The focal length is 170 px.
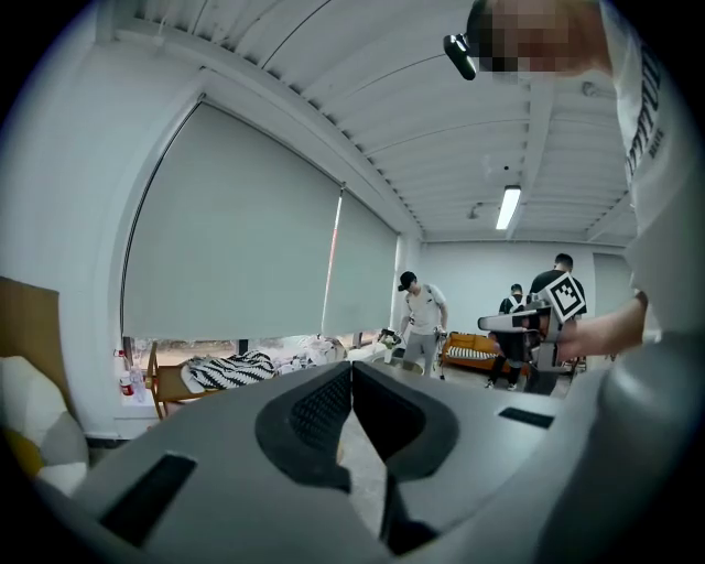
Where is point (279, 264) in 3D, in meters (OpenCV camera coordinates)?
(-0.652, -0.160, 1.392)

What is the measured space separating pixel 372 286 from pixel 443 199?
1882mm

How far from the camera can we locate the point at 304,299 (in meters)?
1.616

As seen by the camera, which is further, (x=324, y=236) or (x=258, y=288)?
(x=324, y=236)

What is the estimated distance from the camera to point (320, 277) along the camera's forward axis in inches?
69.31

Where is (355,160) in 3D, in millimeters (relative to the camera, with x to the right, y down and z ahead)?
(24, -1420, 1669)

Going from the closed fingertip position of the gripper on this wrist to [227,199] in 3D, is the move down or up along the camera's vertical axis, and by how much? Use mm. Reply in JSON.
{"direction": "up", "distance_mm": 679}

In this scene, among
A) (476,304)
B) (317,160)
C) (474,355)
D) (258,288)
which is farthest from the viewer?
(476,304)

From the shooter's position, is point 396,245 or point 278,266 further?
point 396,245

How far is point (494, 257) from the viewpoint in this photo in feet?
10.253

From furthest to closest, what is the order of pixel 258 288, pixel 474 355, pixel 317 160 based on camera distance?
pixel 474 355 > pixel 317 160 > pixel 258 288

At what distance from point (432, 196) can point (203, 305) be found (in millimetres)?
3177

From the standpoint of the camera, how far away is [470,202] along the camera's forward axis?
2.264 metres

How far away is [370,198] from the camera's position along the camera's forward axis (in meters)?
2.243

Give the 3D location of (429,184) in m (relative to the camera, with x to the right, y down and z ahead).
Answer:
(1.115, -1.451, 2.116)

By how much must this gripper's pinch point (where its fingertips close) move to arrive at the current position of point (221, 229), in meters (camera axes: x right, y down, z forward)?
(-0.963, -0.443, 0.890)

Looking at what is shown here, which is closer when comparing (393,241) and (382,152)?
(382,152)

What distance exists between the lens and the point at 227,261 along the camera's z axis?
3.451 feet

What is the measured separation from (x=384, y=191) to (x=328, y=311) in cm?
184.4

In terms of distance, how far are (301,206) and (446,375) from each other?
3351 mm

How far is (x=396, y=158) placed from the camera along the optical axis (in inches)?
68.73

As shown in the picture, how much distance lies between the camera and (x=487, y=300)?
3095mm

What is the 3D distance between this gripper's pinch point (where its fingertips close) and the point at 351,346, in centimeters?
247.2

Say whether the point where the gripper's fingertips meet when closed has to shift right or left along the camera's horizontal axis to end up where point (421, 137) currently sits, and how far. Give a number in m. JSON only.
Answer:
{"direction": "right", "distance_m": 0.715}

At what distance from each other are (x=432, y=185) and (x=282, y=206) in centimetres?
210.7

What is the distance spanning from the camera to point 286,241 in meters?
1.436

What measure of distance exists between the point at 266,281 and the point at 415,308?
1.782m
